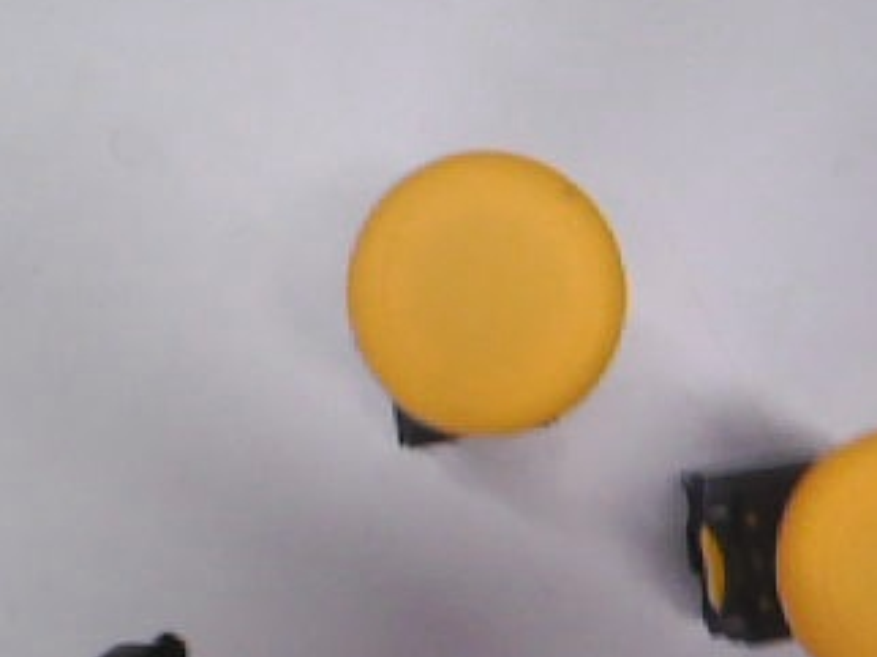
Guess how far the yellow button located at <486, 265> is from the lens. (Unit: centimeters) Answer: About 18.3 centimeters
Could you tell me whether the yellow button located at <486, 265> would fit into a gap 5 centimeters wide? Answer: Yes
